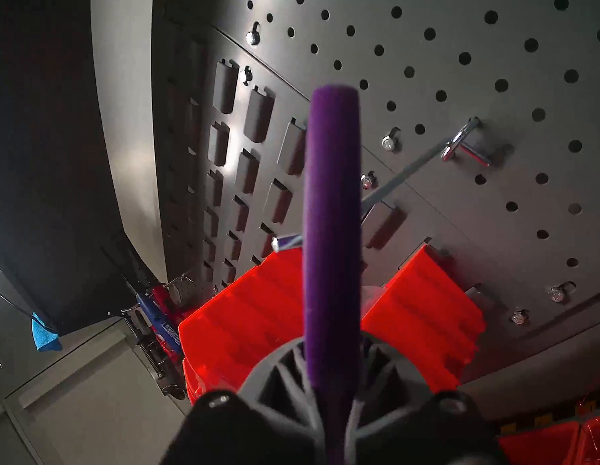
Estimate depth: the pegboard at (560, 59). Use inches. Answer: 5.2
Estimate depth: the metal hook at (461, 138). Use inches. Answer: 6.8
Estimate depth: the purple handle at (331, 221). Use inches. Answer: 2.9
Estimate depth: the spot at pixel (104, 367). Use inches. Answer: 89.0
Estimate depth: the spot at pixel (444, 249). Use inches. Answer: 9.1
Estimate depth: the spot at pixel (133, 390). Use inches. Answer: 87.4
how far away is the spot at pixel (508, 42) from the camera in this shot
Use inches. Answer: 5.8
